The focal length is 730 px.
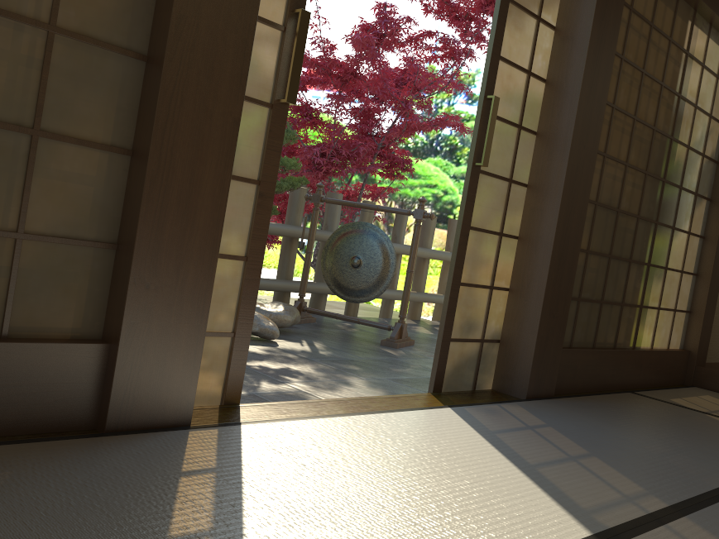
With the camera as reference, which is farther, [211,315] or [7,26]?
[211,315]

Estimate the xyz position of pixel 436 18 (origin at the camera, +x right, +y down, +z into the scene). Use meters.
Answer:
(0.82, -2.67, 7.74)

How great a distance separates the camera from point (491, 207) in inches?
130

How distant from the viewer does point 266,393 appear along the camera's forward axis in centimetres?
308

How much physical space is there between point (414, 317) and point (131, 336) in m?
5.34

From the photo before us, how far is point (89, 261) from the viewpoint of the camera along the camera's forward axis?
1894mm

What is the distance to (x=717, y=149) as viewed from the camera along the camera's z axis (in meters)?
4.79

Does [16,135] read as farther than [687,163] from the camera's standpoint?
No

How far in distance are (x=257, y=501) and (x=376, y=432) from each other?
30.6 inches

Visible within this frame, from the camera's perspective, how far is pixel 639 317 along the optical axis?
431 centimetres

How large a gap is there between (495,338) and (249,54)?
1963 mm

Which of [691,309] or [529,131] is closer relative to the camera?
[529,131]

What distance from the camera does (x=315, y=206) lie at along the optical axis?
214 inches

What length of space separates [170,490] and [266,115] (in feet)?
4.07

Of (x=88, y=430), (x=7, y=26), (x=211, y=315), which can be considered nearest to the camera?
(x=7, y=26)

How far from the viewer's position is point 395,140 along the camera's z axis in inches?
282

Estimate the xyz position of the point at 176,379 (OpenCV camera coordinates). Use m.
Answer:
(-0.50, 0.30, 2.03)

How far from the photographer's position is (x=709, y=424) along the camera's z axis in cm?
349

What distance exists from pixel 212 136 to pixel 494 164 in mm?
1628

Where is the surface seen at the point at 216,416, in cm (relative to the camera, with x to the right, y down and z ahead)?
(-44, 45, 225)

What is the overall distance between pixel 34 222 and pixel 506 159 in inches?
85.0

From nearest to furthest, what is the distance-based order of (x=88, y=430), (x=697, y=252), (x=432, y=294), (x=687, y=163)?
(x=88, y=430), (x=687, y=163), (x=697, y=252), (x=432, y=294)

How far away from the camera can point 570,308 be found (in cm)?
372
